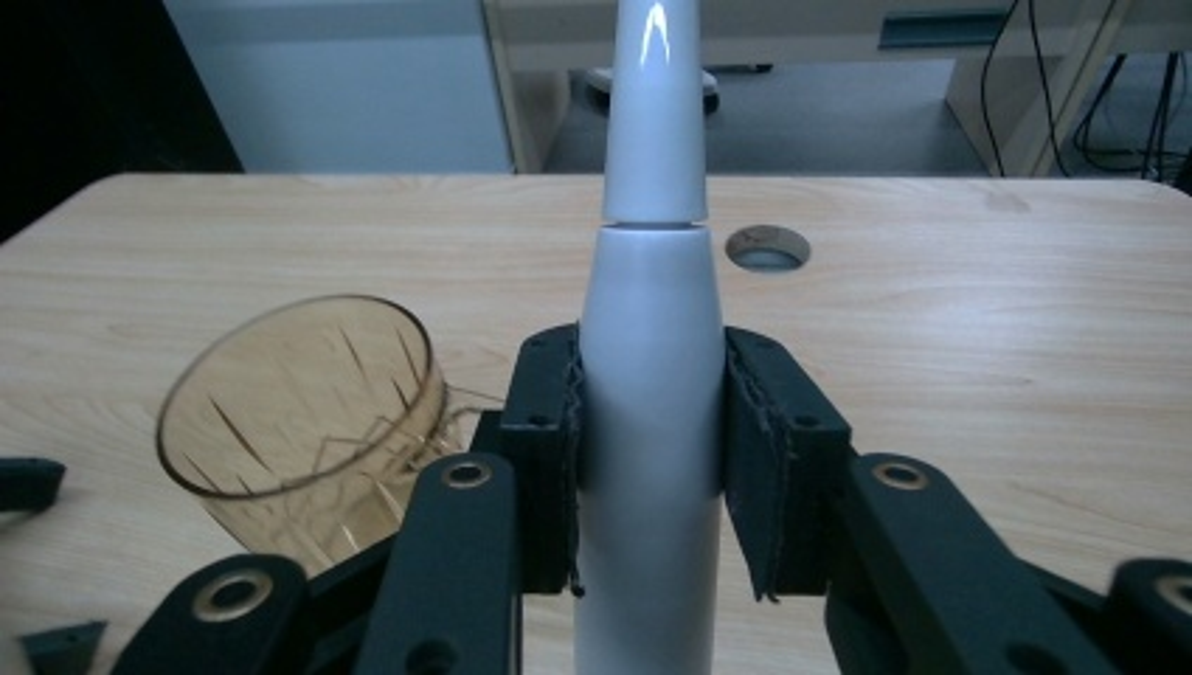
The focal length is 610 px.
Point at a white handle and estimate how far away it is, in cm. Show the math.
Position in the image: (648, 423)
Edge pixels: (580, 336), (723, 339)
Size in the image = √((723 - 580)² + (339 - 336)²) = 143 px
Real size ≈ 2.1 cm
Distance from the camera = focal length × real size / size in the image = 610 × 2.1 / 143 = 9.0 cm
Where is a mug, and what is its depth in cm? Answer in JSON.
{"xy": [302, 409], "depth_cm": 21.5}
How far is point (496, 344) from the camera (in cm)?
32.6
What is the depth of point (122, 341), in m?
0.355
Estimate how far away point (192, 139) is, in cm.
127.3
